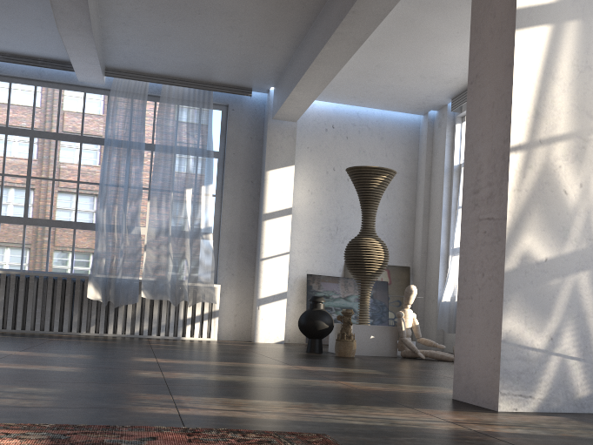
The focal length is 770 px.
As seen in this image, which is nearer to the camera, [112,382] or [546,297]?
[546,297]

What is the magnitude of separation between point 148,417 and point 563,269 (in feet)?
7.03

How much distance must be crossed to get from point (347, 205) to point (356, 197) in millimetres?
216

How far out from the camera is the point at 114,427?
2513 millimetres

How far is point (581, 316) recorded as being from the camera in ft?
12.4

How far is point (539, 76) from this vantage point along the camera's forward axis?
386 centimetres

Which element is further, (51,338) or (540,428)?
(51,338)

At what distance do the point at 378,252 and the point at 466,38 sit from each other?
2.86 m

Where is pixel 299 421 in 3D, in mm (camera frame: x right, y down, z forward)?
(11, 776, 2972)

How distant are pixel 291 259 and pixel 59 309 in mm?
3563

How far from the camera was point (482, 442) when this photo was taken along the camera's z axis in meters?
2.60

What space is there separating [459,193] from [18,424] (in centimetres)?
969

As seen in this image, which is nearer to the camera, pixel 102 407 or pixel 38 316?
pixel 102 407

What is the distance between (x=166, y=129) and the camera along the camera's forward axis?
12170mm

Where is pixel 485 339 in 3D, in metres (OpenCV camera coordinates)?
(0.97, 0.59, 3.84)

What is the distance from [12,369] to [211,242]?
7.09 metres

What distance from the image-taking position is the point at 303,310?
1254 cm

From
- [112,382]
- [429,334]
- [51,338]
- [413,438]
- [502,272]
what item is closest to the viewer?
[413,438]

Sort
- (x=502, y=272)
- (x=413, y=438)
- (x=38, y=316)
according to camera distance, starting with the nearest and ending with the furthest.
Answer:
(x=413, y=438) → (x=502, y=272) → (x=38, y=316)

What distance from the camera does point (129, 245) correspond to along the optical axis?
38.4 feet

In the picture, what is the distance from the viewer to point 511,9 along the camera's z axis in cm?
392

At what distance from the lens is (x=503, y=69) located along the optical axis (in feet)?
12.9

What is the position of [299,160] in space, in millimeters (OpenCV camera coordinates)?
(59, -1004, 12797)
